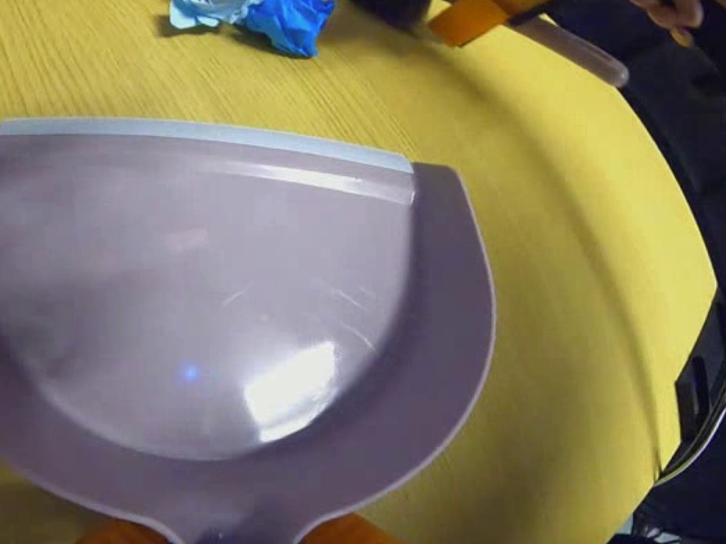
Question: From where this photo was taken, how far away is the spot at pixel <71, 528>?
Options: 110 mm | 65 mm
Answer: 110 mm

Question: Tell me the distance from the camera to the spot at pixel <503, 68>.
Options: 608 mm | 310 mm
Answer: 310 mm

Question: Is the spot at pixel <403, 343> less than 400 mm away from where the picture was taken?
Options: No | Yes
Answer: Yes

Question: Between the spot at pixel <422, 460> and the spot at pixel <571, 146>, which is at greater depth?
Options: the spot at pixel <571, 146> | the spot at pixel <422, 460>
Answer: the spot at pixel <571, 146>

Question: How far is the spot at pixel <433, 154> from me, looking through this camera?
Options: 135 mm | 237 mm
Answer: 237 mm

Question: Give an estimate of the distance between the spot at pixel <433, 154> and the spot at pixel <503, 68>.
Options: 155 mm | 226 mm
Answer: 155 mm

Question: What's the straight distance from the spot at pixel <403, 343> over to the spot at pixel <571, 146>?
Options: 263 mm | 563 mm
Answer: 263 mm

